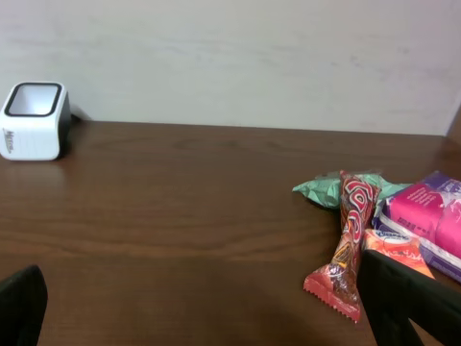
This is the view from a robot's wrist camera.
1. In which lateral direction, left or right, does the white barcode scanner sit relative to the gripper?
left
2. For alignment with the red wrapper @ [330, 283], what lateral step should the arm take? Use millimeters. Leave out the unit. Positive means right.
+124
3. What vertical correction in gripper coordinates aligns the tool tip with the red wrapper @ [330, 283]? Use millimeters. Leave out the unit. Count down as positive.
+136
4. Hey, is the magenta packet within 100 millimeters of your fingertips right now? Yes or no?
no
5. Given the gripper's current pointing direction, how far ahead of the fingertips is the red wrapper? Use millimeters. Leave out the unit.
142
